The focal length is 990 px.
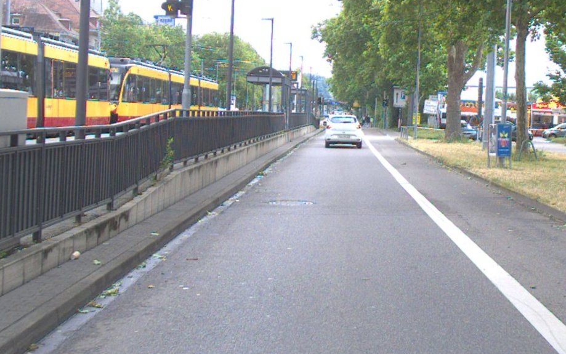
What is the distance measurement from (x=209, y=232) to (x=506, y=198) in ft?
25.5

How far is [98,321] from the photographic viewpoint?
7651 mm

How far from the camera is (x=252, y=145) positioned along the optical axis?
97.1ft

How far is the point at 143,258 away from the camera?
10503 millimetres

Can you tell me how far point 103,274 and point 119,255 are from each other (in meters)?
1.13

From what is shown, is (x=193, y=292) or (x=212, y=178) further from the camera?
(x=212, y=178)

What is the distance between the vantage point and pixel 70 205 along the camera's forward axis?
32.7 feet

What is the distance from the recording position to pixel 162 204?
47.2 feet

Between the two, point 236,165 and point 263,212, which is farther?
point 236,165

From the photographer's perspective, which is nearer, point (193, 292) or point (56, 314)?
point (56, 314)

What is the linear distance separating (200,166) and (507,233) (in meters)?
6.56

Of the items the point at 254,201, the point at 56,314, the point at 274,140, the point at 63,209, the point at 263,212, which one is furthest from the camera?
the point at 274,140

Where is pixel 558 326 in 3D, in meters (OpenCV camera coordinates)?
(2.04, 1.06, 7.31)

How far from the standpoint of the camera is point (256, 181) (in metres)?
23.8

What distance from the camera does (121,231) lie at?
38.4ft

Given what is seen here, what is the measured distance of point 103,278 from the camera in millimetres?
8818

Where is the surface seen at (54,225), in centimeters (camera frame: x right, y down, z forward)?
(-210, 41, 944)

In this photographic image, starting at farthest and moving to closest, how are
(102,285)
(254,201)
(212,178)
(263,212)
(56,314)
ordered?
(212,178), (254,201), (263,212), (102,285), (56,314)

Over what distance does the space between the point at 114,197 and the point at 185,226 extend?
1682 mm

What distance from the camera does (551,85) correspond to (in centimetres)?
7705

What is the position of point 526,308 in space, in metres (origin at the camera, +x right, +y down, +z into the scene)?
(1.97, 1.02, 8.00)

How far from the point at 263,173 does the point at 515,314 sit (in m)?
18.6

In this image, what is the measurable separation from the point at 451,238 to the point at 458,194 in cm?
762
